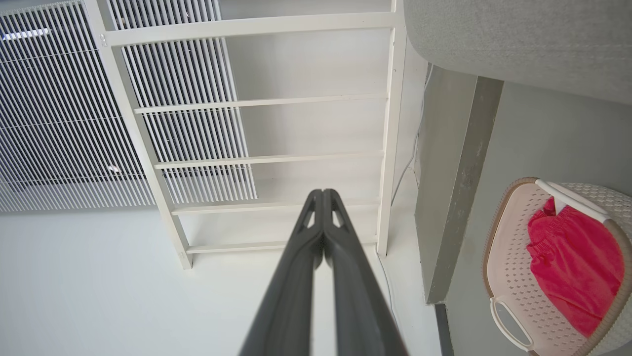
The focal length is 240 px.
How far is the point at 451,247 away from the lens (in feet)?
2.773

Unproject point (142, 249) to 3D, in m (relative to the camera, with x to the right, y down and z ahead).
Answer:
(-0.782, 0.324, 1.061)

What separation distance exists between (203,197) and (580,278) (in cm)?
104.1

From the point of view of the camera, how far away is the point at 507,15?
0.599 ft

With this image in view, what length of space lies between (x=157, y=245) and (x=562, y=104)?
4.640 feet

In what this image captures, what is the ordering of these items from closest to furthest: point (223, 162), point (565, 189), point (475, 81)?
point (565, 189), point (475, 81), point (223, 162)

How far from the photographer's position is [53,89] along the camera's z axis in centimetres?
83.7

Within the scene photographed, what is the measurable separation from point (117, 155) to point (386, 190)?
111.5cm

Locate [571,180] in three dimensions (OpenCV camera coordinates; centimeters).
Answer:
(48.6, 0.6, 44.3)

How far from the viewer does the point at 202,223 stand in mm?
1083

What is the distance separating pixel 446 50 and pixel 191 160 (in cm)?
82.2

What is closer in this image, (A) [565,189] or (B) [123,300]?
(A) [565,189]

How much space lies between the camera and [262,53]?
908 millimetres

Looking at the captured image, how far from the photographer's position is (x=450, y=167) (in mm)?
759

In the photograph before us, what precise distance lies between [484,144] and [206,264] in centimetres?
112.0

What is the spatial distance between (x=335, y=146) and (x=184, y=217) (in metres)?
0.756

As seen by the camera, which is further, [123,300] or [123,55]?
[123,300]

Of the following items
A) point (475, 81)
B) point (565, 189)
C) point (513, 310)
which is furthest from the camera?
point (475, 81)

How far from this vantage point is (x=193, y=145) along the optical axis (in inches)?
33.19

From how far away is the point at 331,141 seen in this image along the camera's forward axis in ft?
3.520

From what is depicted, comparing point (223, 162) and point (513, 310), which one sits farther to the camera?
point (223, 162)

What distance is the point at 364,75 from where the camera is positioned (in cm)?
95.3

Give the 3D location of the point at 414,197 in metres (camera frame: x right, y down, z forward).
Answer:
(0.448, 0.091, 1.105)
